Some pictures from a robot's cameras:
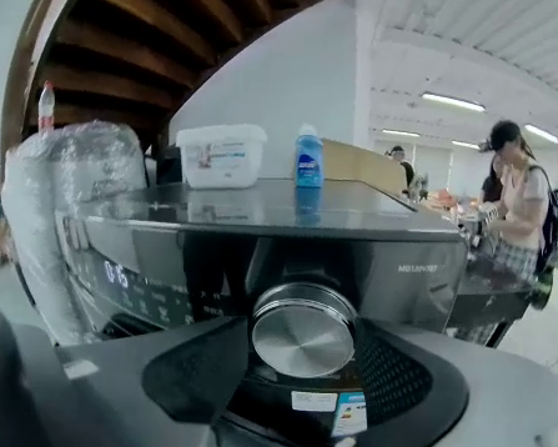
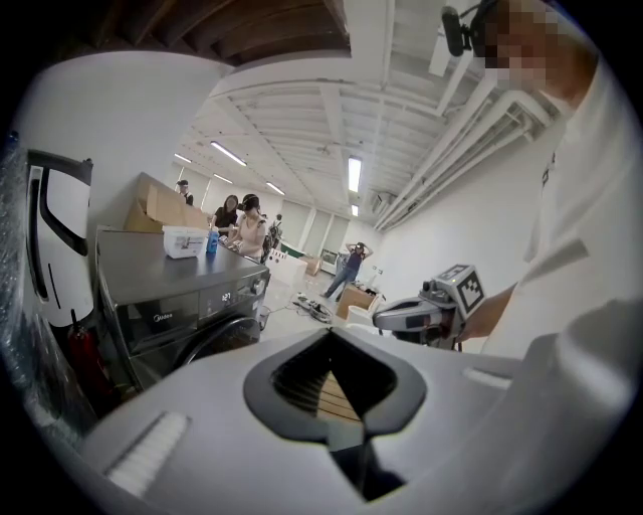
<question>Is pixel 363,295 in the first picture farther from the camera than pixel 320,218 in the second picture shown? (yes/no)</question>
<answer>No.</answer>
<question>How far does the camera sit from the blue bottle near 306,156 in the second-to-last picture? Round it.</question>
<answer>About 0.3 meters.</answer>
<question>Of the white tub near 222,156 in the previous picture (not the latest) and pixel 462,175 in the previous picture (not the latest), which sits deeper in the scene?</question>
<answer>Pixel 462,175 in the previous picture (not the latest).</answer>
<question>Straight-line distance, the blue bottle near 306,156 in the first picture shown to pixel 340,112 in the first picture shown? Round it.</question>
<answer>About 1.3 meters.</answer>
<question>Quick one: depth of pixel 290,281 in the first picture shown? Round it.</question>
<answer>About 0.1 meters.</answer>
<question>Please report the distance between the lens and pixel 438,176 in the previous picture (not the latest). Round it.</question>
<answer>About 4.6 meters.</answer>
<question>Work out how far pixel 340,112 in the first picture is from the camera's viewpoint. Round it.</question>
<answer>About 1.3 meters.</answer>
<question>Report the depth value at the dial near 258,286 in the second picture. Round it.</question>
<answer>About 0.6 meters.</answer>
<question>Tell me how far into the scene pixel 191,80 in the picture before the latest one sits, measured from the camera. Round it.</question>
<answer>About 1.4 meters.</answer>
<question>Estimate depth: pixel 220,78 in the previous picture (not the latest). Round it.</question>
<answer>About 1.4 meters.</answer>
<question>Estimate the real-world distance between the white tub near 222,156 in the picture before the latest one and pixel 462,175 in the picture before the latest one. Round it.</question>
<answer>About 6.9 meters.</answer>
